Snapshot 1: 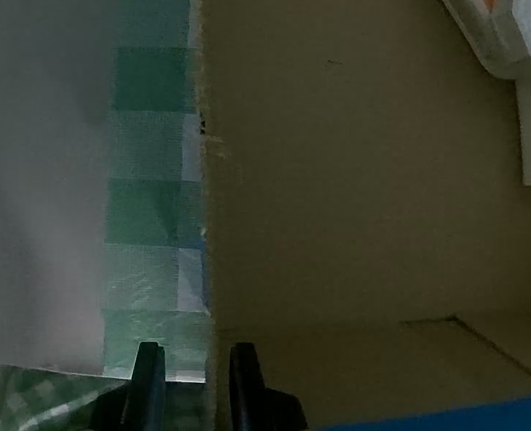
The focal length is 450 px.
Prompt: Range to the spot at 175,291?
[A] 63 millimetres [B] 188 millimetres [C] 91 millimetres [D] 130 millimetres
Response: B

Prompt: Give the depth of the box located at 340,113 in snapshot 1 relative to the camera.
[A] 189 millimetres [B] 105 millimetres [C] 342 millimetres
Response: A

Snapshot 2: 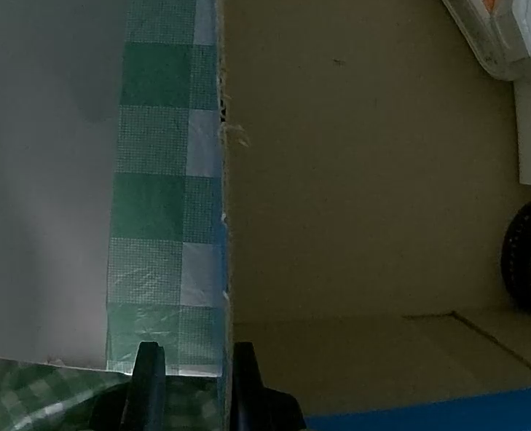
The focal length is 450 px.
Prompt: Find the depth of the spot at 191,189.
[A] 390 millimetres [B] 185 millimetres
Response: B

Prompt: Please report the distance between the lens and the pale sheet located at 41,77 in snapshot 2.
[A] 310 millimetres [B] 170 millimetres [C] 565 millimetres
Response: B

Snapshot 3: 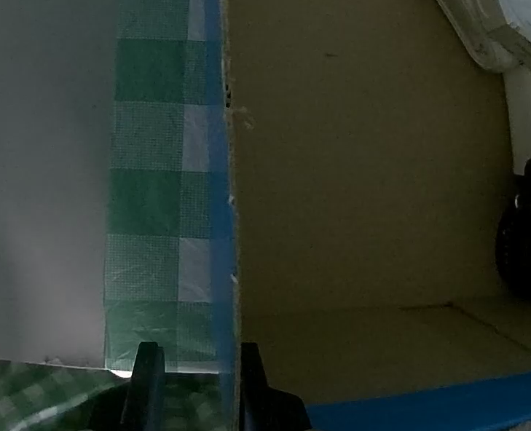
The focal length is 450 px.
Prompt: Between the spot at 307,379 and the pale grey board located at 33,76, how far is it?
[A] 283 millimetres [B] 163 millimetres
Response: B

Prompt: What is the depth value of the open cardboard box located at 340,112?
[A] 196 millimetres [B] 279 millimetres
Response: A

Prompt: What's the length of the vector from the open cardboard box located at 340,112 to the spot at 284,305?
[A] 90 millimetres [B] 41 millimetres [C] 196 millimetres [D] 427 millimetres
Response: A

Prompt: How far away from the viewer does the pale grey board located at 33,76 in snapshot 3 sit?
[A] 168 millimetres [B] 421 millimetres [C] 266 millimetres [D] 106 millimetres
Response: A

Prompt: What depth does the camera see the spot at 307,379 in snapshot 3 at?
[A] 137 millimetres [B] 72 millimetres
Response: A

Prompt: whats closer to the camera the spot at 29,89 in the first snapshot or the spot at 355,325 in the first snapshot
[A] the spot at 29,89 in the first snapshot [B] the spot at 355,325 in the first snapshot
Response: A

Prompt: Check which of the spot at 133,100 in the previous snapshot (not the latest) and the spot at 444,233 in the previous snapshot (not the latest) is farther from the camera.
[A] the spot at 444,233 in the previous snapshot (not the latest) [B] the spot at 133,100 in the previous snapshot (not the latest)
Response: A

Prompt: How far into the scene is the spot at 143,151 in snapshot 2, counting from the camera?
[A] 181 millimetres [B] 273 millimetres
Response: A

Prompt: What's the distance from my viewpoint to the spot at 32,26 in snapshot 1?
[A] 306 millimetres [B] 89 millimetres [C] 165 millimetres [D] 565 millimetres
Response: C

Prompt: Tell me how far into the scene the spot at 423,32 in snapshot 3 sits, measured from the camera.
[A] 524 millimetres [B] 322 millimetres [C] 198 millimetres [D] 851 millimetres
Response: C

